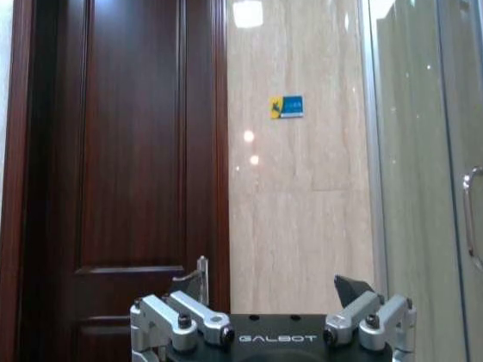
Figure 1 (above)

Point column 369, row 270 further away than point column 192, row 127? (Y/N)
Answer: N
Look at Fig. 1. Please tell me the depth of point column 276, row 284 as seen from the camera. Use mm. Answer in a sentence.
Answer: Looking through the camera, point column 276, row 284 is about 953 millimetres away.
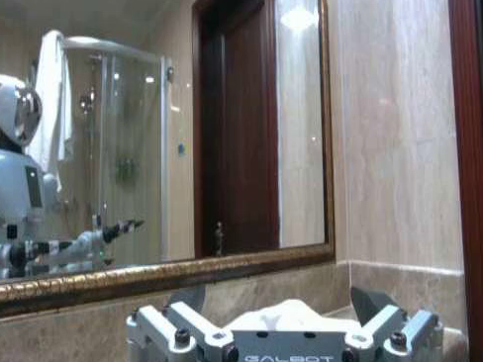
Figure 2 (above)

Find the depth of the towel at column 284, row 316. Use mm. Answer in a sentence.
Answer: The towel at column 284, row 316 has a depth from the camera of 724 millimetres.
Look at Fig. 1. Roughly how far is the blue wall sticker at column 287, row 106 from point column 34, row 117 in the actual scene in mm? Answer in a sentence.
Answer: The blue wall sticker at column 287, row 106 and point column 34, row 117 sit about 958 millimetres from each other.
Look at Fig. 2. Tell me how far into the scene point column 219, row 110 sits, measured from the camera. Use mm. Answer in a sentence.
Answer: The estimated depth of point column 219, row 110 from the camera is 1521 millimetres.
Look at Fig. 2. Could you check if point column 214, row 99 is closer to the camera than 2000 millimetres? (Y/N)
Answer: Y
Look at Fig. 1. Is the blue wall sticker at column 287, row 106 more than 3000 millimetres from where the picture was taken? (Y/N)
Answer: N
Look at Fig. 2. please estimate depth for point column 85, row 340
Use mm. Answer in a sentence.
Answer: The photo places point column 85, row 340 at a depth of 609 millimetres.
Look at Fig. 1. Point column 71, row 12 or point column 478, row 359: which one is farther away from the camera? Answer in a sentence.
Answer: Of point column 71, row 12 and point column 478, row 359, the one farther from the camera is point column 71, row 12.
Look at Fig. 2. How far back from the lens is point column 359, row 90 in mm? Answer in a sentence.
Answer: The photo places point column 359, row 90 at a depth of 1091 millimetres.
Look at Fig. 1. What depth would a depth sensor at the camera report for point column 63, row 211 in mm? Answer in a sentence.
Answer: Point column 63, row 211 appears at a camera distance of 1137 millimetres.
